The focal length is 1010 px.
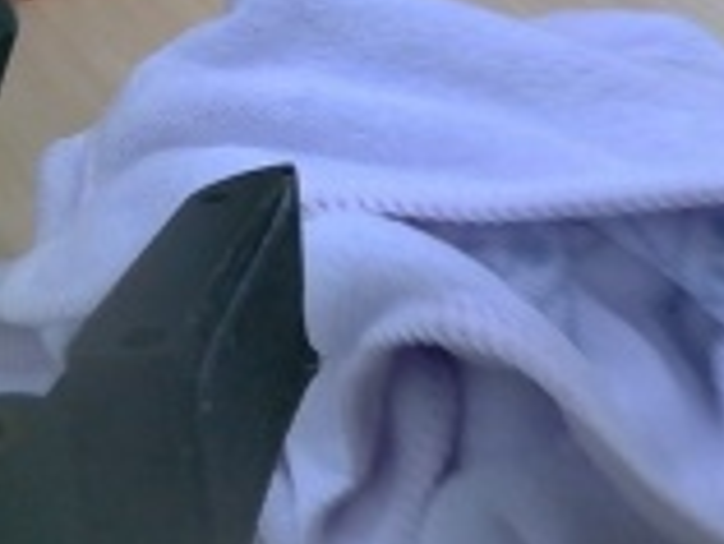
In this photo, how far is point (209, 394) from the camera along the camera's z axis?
74 mm

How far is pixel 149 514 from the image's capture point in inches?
2.89

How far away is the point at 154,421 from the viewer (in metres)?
0.072

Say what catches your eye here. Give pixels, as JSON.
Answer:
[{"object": "towel", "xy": [532, 154]}]

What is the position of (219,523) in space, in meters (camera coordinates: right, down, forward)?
(-0.010, 0.018, 0.076)

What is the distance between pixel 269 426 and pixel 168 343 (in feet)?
0.061

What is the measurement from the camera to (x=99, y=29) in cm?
37.8

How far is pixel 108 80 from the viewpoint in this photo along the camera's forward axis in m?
0.354

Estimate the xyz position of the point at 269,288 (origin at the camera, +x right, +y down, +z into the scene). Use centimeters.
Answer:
(-0.8, 0.1, 8.9)

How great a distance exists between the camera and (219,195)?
0.323 feet

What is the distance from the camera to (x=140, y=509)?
0.241 feet

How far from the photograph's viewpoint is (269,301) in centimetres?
8.9
